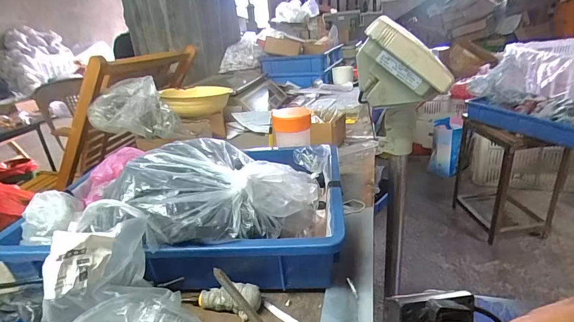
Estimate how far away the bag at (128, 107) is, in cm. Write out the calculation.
Opposite edges: (87, 117), (179, 117)
Physical size: about 20.4 cm
Size in the image = 179 - 87 = 92 px
Focal length: about 350 px
Depth = focal length * physical size / size in the image = 350 * 20.4 / 92 = 77.6 cm
